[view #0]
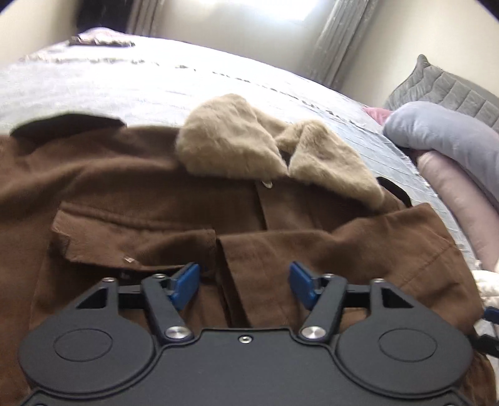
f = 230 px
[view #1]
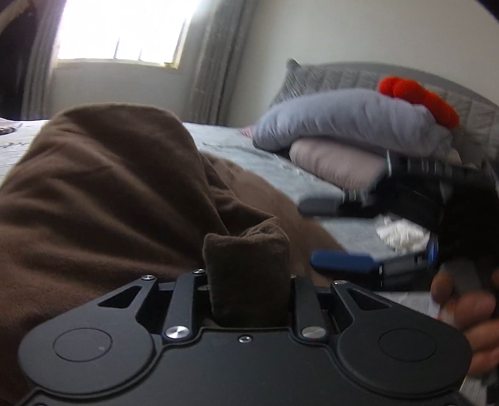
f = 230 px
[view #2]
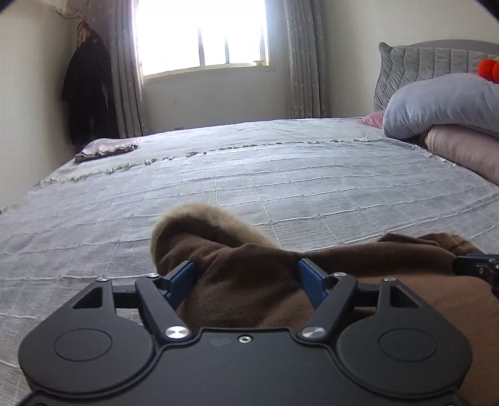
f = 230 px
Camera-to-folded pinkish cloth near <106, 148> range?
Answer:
about 0.891m
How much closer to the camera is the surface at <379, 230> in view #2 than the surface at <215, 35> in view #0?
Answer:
1.403m
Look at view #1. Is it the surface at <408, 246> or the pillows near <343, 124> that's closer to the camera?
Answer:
the surface at <408, 246>
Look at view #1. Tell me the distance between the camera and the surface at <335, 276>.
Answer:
about 0.181m
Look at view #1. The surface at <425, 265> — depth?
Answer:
about 0.140m
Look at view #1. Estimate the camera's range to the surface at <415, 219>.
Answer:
about 0.115m
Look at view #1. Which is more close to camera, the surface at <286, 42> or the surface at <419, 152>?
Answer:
the surface at <419, 152>
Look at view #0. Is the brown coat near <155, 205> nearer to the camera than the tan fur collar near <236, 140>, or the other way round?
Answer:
the brown coat
